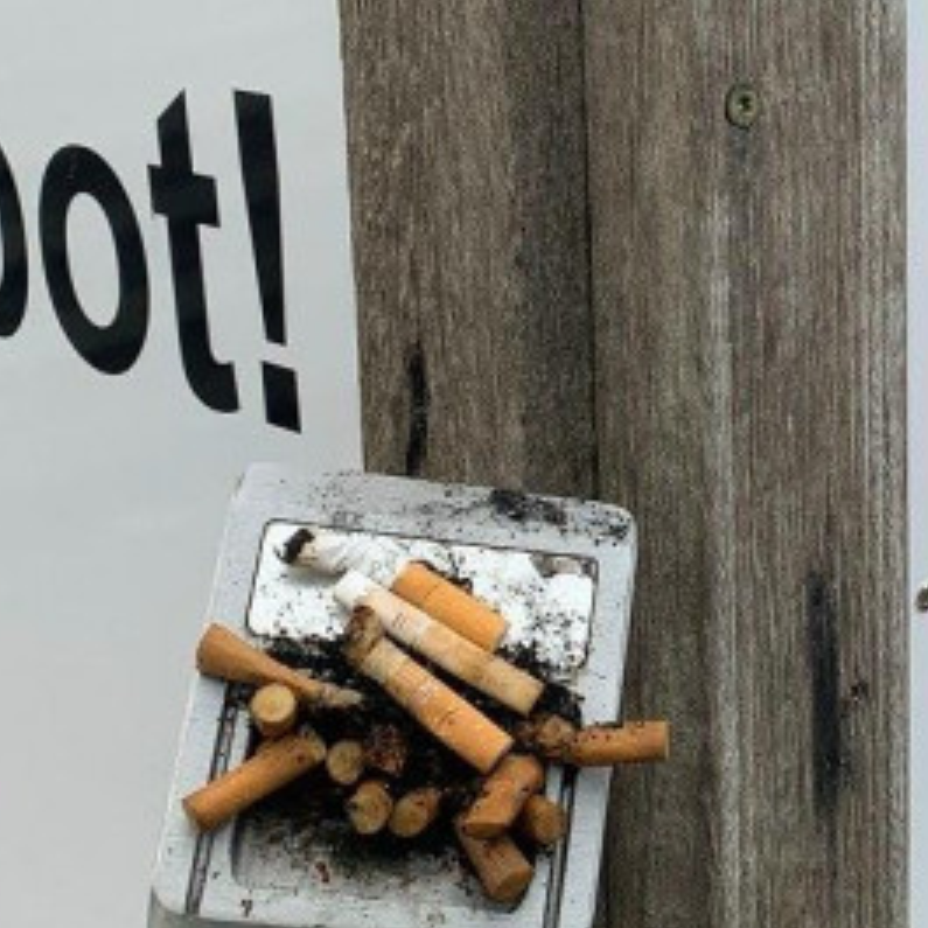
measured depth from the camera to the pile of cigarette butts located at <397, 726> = 64.4 cm.
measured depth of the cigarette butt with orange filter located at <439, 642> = 64.7 cm.
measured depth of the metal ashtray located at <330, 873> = 63.9 cm.
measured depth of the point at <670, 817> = 81.7 cm.
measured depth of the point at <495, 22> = 80.2 cm.
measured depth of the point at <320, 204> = 87.9 cm.
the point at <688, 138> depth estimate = 77.5 cm.
